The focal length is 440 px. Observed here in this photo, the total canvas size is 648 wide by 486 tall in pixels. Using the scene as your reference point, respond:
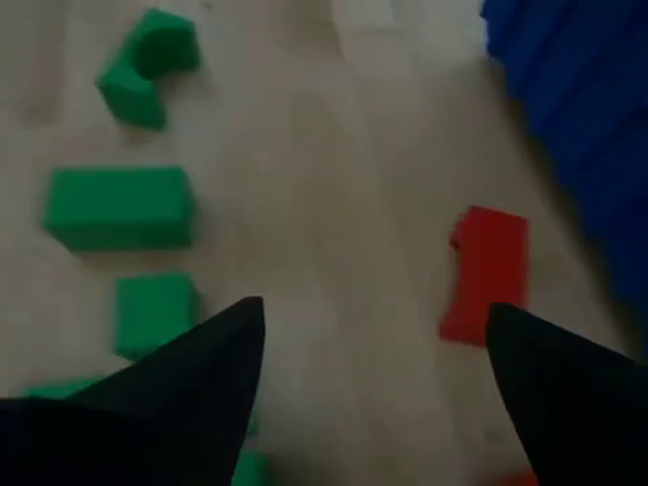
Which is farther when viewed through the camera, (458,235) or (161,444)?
(458,235)

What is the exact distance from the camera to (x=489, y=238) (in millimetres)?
208

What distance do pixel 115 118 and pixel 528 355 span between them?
25.3 centimetres

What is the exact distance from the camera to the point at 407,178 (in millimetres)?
253

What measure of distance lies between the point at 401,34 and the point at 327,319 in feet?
0.690

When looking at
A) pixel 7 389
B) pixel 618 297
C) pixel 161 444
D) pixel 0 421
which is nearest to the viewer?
pixel 0 421

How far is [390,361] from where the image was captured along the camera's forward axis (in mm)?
208

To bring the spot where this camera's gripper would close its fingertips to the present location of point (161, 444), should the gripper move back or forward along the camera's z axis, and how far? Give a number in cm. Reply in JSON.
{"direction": "back", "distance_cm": 5.1}

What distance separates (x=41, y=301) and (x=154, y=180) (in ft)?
0.258

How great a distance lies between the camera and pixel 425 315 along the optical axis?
21.9cm

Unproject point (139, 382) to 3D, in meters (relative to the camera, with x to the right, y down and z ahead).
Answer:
(-0.028, 0.021, 0.066)

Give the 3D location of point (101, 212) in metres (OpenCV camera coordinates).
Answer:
(-0.099, -0.014, 0.199)

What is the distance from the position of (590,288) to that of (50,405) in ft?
0.841

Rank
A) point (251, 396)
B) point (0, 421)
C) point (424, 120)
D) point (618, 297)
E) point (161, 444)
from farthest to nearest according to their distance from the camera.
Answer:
point (424, 120)
point (618, 297)
point (251, 396)
point (161, 444)
point (0, 421)

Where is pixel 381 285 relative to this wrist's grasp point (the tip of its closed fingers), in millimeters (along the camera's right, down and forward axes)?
(16, 3, 115)

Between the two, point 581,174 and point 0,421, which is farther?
point 581,174

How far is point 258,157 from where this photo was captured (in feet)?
0.827

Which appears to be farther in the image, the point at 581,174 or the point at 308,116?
the point at 308,116

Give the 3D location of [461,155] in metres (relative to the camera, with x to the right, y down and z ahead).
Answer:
(0.083, -0.053, 0.263)

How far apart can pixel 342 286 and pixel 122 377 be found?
0.523ft

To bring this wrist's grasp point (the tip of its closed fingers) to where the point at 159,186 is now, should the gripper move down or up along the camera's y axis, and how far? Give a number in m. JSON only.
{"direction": "up", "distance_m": 0.045}

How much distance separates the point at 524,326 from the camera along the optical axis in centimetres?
8.9

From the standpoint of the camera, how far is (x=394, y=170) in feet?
0.836

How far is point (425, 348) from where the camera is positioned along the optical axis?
0.212 meters

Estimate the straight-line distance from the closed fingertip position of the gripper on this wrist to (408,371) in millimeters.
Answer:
109

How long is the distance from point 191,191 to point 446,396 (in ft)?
0.525

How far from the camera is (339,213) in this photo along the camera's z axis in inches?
9.44
